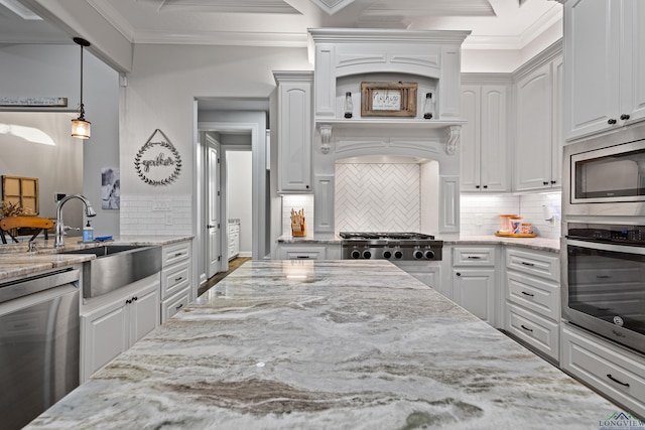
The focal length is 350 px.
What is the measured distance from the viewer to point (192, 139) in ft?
12.7

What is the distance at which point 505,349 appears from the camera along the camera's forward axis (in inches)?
25.8

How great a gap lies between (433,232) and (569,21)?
2012 mm

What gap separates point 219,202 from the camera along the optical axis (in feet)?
20.6

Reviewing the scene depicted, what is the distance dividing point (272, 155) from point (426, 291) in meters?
3.08

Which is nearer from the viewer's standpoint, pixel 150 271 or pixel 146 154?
pixel 150 271

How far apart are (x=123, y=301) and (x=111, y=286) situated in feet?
0.84

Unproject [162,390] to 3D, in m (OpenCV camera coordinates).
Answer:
(-0.23, 0.25, 0.51)

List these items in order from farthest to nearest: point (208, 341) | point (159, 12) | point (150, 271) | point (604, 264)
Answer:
point (159, 12), point (150, 271), point (604, 264), point (208, 341)

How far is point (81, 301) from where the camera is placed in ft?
6.63

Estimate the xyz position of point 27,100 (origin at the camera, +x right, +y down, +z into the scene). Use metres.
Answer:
(-3.45, -1.34, 4.12)

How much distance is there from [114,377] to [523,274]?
321 cm

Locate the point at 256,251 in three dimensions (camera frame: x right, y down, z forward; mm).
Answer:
(-886, 487, 4727)

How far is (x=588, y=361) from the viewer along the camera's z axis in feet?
6.98

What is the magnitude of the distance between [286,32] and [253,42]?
40 centimetres

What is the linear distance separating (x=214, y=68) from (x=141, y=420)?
405 centimetres

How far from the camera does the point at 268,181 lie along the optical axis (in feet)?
21.1

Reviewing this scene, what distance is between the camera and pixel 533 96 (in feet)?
10.9

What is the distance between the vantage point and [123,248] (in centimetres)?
305

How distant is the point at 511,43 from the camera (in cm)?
387

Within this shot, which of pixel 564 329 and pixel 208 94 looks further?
pixel 208 94

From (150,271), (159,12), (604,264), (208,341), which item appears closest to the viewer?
(208,341)

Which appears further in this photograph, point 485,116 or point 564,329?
point 485,116
